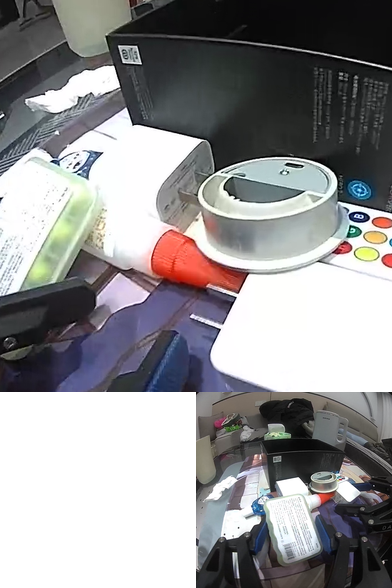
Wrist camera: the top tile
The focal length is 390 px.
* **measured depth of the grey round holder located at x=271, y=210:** 4.8 inches
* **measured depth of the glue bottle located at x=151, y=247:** 5.6 inches
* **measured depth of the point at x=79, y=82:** 12.0 inches
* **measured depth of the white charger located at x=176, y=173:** 6.4 inches
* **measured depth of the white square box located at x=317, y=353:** 3.8 inches
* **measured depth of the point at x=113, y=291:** 6.1 inches
